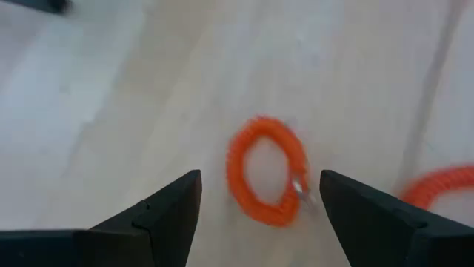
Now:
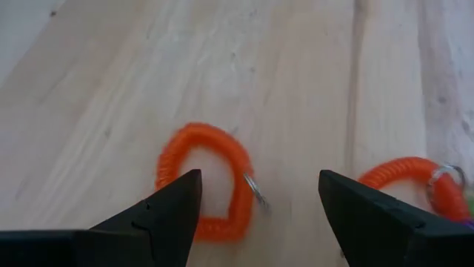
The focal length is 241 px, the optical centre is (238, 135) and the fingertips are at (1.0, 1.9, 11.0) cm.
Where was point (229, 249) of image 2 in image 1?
[281, 233]
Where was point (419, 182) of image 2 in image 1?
out of view
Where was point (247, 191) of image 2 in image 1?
[293, 189]
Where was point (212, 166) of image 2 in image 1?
[273, 157]
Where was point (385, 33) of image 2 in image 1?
out of view
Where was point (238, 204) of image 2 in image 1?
[288, 197]
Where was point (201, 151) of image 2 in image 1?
[265, 142]
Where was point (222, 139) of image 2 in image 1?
[282, 135]
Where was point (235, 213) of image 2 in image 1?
[284, 205]
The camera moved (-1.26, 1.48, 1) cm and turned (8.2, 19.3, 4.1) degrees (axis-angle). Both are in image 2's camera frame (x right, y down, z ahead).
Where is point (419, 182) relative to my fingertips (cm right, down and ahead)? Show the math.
Match in image 1: out of view, so can't triangulate
Depth ~ 12.1 cm
Right of the camera = (x - centre x) * depth / focal length = (419 - 238) * 12.1 / 241 = 9.1 cm
Down from the camera = (y - centre y) * depth / focal length = (182 - 135) * 12.1 / 241 = 2.4 cm
Offset = (right, down, depth) - fingertips = (9.1, 2.4, 12.1) - (1.0, 1.9, 11.0) = (8.1, 0.5, 1.1) cm
Would closing now pinch that exact spot? no
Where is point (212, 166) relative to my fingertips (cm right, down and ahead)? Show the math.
Match in image 1: (273, 157)
Lens distortion: small
Without the rotation = (273, 157) rotated by (-8.2, -19.3, -4.1) degrees = (194, 193)
Parallax in y = 193 - 166 = 27 px
Pixels from centre = 193 - 135 = 58 px
Depth = (focal length * move down - pixels from centre * move ahead) / parallax = (241 * 1.48 - 58 * 1) / 27 = (356.68 - 58) / 27 = 298.68 / 27 = 11.1 cm
Right of the camera = (x - centre x) * depth / focal length = (212 - 238) * 11.1 / 241 = -1.2 cm
Down from the camera = (y - centre y) * depth / focal length = (166 - 135) * 11.1 / 241 = 1.4 cm
Offset = (right, down, depth) - fingertips = (-1.2, 1.4, 11.1) - (1.0, 1.9, 11.0) = (-2.2, -0.5, 0.1) cm
Would closing now pinch that exact spot? maybe
